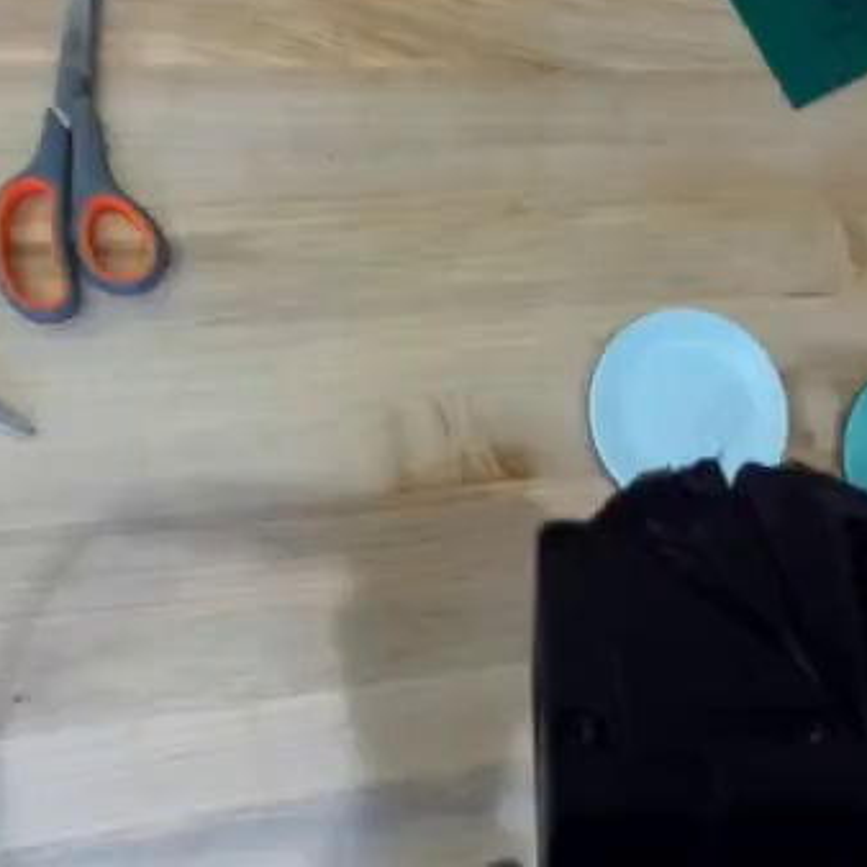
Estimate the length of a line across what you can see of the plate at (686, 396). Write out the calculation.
Actual span ≈ 11.1 cm
Edge pixels: (591, 402), (783, 388)
Apparent span = √((783 - 591)² + (402 - 388)²) = 193 px
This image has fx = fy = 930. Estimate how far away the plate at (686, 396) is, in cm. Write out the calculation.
Depth = focal length · actual span / apparent span = 930 · 11.1 / 193 = 53.5 cm
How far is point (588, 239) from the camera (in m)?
0.518
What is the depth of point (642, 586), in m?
0.151
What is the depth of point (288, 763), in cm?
44.1
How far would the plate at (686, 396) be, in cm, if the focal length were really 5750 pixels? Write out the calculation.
Depth = focal length · actual span / apparent span = 5750 · 11.1 / 193 = 330.7 cm
